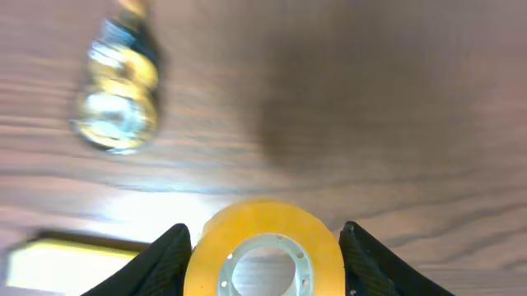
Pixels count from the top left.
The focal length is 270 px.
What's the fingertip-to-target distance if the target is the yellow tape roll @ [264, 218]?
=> About 0.7 inches straight-line.
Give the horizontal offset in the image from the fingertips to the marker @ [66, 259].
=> Probably 4.7 inches to the left.
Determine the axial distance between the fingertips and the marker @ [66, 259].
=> Looks like 1.8 inches.
